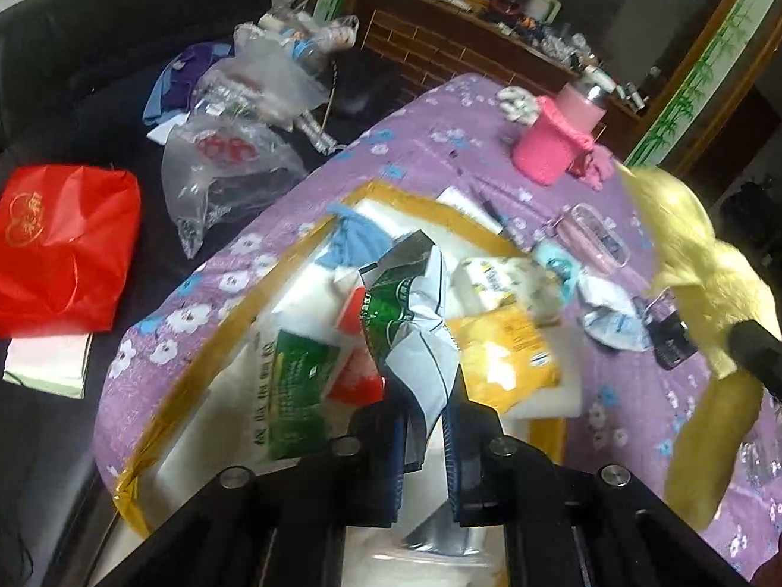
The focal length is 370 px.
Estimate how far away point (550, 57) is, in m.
1.053
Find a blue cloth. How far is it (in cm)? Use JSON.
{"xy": [352, 242], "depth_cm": 24.8}
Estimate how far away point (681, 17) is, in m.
0.901
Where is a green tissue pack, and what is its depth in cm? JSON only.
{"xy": [299, 384], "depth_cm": 15.8}
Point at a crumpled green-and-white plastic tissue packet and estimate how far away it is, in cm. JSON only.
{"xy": [409, 331], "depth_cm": 10.2}
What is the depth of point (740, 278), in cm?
12.7
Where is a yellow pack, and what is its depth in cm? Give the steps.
Location: (507, 349)
Edge pixels: (490, 311), (520, 402)
Size in the image = sqrt((520 - 490)^2 + (402 - 311)^2) = 96 px
Real size: about 5.3 cm
Distance from the camera = focal length * real size / size in the image = 370 * 5.3 / 96 = 20.4 cm
